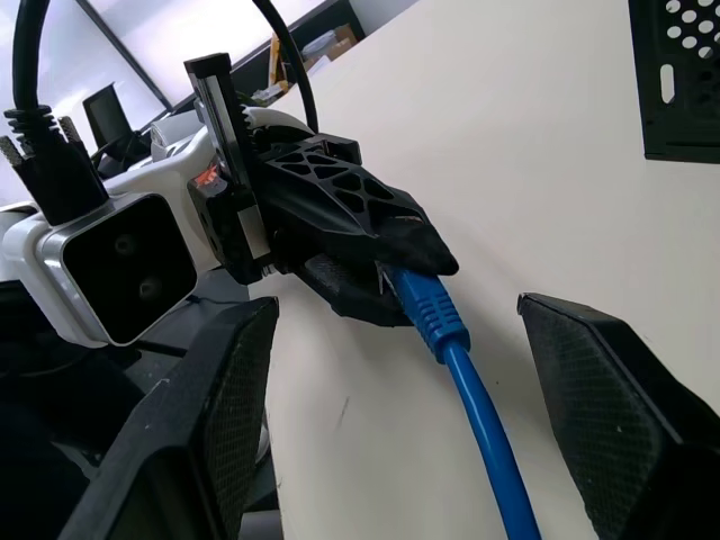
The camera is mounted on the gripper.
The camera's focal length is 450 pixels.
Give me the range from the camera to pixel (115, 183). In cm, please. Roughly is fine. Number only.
18

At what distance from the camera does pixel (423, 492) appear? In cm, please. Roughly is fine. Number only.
17

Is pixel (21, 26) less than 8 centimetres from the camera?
No.

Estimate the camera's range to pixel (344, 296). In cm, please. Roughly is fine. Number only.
14

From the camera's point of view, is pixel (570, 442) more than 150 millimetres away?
No.

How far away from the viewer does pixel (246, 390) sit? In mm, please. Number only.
78

